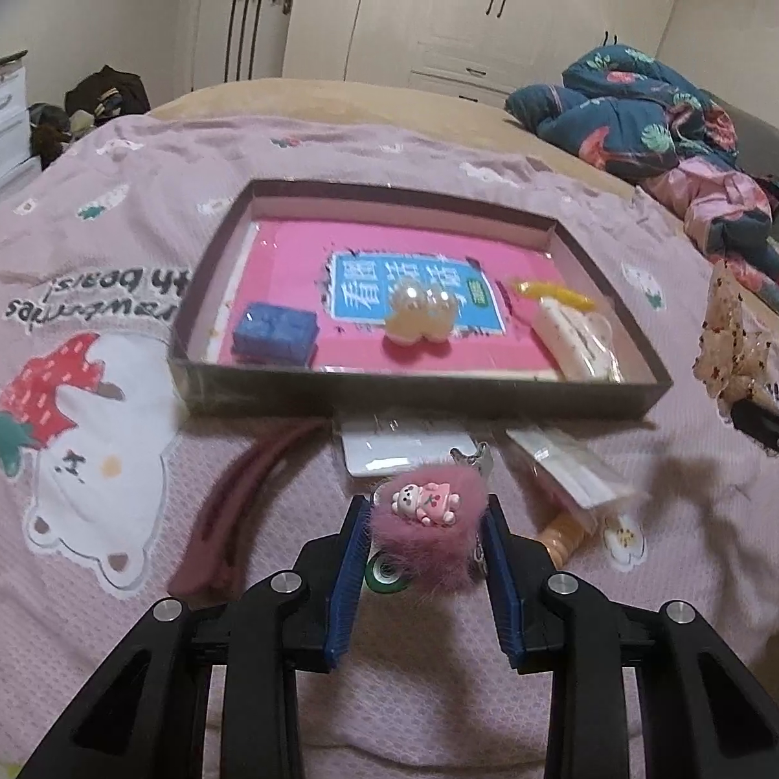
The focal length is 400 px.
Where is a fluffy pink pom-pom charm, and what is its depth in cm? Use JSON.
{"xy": [428, 513], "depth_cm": 9.9}
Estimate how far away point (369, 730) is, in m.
0.109
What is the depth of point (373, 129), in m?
0.504
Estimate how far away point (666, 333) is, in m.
0.333
